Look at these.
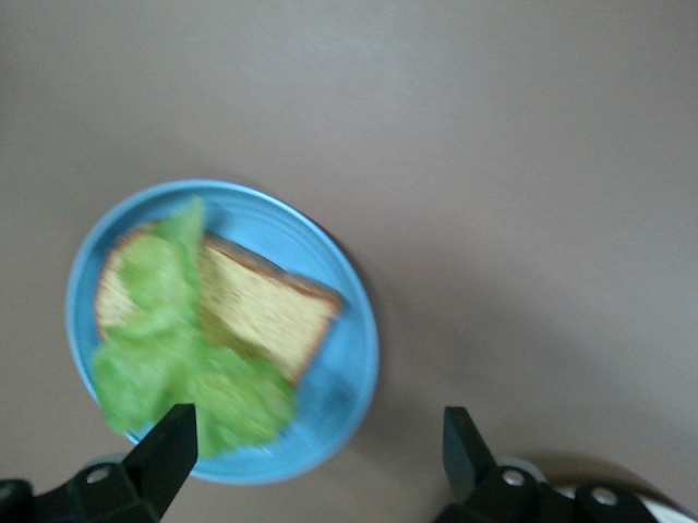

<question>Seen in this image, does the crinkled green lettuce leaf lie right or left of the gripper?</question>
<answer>left</answer>
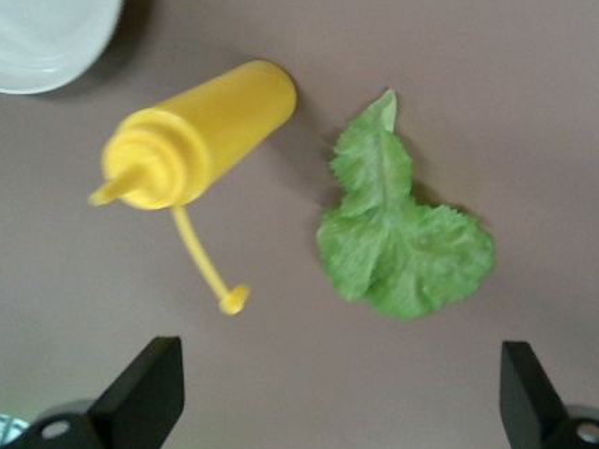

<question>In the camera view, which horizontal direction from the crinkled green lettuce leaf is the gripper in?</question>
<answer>left</answer>
